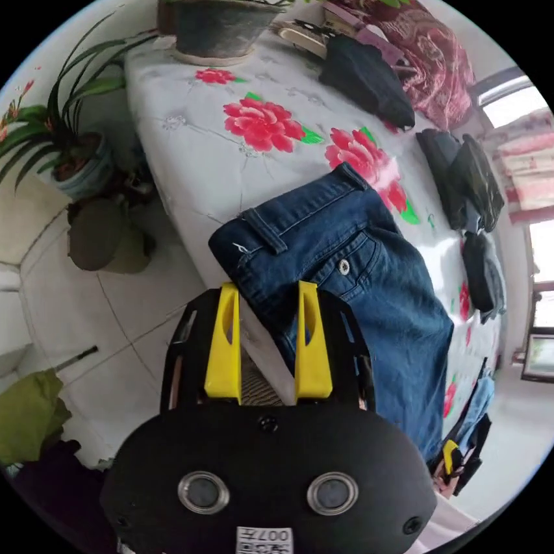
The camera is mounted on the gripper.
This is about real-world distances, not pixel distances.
How distant is the spot at column 264, row 138 from the spot at column 344, row 382? A rough figure will do. Answer in a sentence.
The straight-line distance between the spot at column 344, row 382 and the spot at column 264, row 138 is 256 millimeters.
In terms of depth, which comes first from the camera: the spot at column 339, row 381 or the spot at column 264, row 138? Answer in a sentence.
Between the spot at column 339, row 381 and the spot at column 264, row 138, the one that comes first in depth is the spot at column 339, row 381.
Figure out the depth difference between the spot at column 113, row 352 and the closer spot at column 344, row 382
A rough figure will do. Answer in a sentence.
Measured from the camera, the spot at column 113, row 352 sits behind the spot at column 344, row 382 by 609 millimeters.
Camera-to-spot at column 189, row 357 range? A rough figure will do. Answer in a sentence.
Relative to the camera, the spot at column 189, row 357 sits at a depth of 69 millimeters.
How far is the spot at column 197, row 165 from me, looking through this camera? A rough figure will do. Answer in a sentence.
Along the camera's viewing axis, the spot at column 197, row 165 is 163 millimeters out.
Can you tell how far the spot at column 208, row 234 is from the camera? A rough figure will do. Answer in a sentence.
From the lens, the spot at column 208, row 234 is about 167 millimeters away.
Length of the straight line joining the spot at column 113, row 352 and the spot at column 339, row 381? A rough figure will do. Answer in a sentence.
As the crow flies, the spot at column 113, row 352 to the spot at column 339, row 381 is 1128 millimeters.
